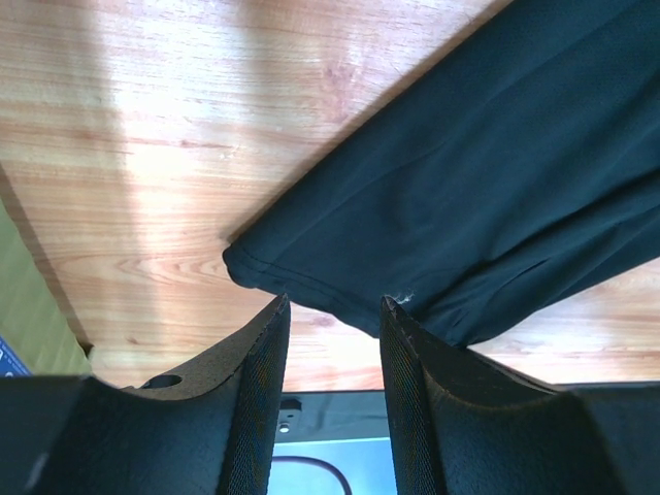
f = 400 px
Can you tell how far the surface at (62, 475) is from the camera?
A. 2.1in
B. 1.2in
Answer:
B
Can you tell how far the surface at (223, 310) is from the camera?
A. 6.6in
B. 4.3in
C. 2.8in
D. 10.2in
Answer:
D
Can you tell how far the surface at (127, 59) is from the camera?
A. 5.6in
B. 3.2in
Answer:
A
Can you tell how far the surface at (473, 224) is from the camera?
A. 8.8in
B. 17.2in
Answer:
A
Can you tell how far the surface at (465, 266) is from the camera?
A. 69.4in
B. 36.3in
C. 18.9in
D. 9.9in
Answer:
D
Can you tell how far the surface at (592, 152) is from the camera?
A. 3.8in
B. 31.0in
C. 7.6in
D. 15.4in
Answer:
C
